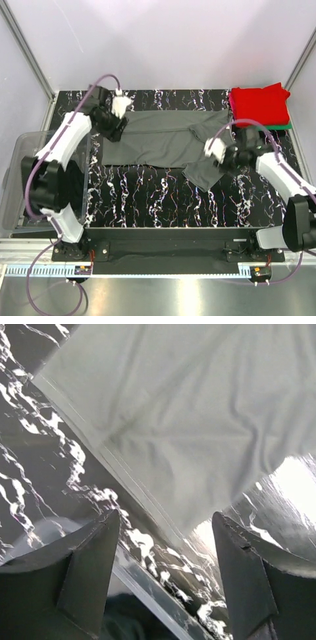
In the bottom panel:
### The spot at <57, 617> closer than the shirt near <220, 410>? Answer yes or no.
Yes.

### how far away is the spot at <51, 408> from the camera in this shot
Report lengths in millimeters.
About 346 mm.

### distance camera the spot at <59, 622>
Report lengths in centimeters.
About 7 cm.

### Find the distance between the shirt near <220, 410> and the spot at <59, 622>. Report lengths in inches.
About 11 in.

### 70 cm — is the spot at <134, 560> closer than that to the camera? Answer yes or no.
Yes.

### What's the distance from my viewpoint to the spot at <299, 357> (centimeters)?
About 29 cm.

